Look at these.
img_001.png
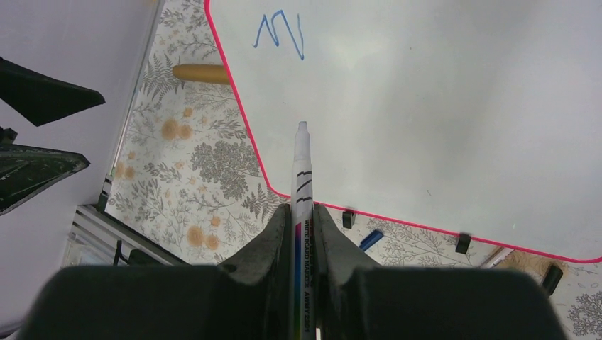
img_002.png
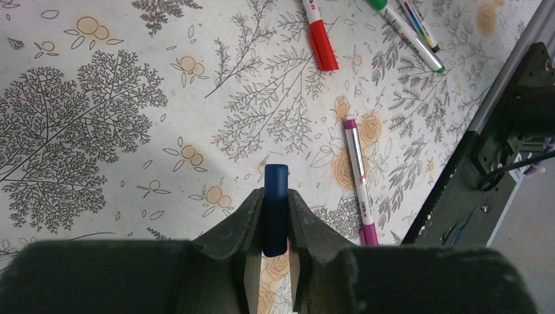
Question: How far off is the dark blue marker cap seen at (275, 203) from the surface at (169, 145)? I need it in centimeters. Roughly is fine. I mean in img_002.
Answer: 10

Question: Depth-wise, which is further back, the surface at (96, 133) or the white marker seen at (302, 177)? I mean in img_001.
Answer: surface at (96, 133)

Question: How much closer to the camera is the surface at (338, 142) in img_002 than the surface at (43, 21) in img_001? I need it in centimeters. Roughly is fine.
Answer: 30

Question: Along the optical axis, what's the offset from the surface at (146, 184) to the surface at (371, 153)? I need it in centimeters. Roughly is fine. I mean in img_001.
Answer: -28

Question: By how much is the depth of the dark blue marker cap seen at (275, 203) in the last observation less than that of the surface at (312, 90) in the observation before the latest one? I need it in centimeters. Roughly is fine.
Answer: 20

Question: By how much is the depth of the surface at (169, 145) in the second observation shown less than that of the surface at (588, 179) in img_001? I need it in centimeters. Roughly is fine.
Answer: 7

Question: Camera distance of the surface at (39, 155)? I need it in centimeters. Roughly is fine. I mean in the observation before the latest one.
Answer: 23

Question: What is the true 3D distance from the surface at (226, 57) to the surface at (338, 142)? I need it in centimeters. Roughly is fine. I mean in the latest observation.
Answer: 12

